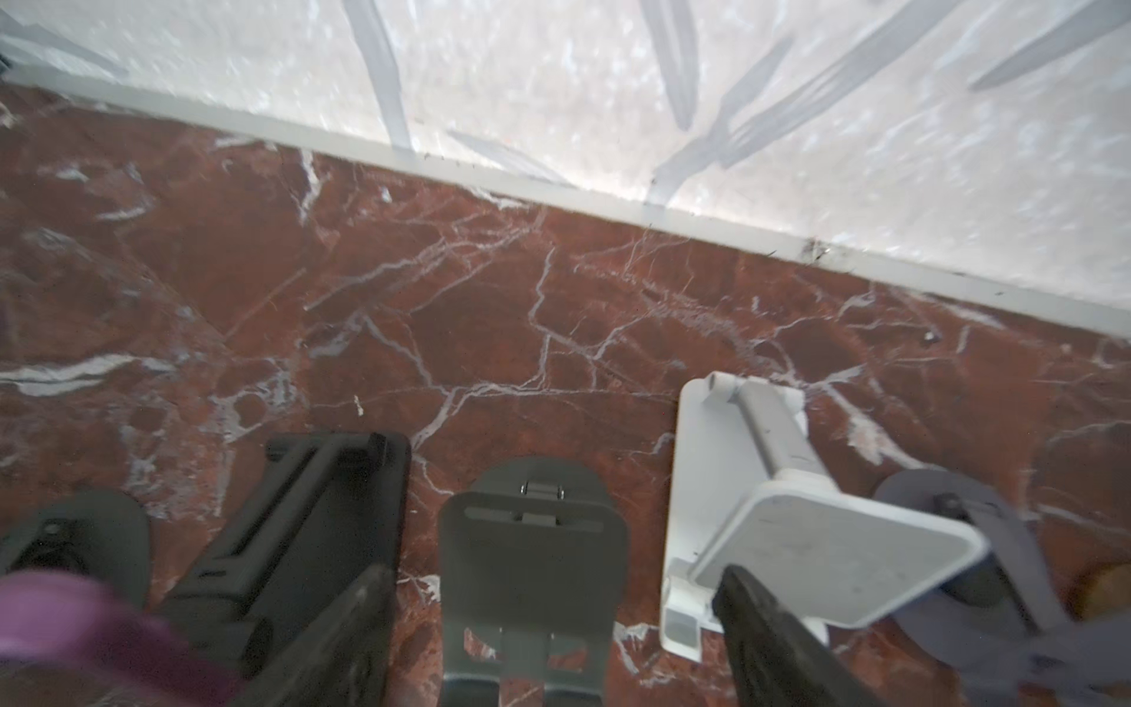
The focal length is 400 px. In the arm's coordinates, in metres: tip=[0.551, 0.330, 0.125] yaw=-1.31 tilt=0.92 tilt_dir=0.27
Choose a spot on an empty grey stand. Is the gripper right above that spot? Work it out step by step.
Empty grey stand: at (532, 545)
Going straight down, the gripper lands at: (548, 579)
Gap right in the image ≈ -0.005 m
Gap up in the image ≈ 0.009 m
Image right, in the arm's axes = (cos(yaw), sin(yaw)) = (cos(-1.31), sin(-1.31)) = (0.258, -0.966)
Image up, in the arm's axes = (-sin(yaw), cos(yaw)) = (0.966, 0.258)
Move = gap right × image right + gap up × image up = -0.005 × (0.258, -0.966) + 0.009 × (0.966, 0.258) = (0.007, 0.007) m
Goal = tip + move = (0.551, 0.330) + (0.007, 0.007) = (0.558, 0.337) m
Length of the move = √(0.007² + 0.007²) = 0.010 m
Lined up (within 0.02 m)? 0.010 < 0.02, so yes
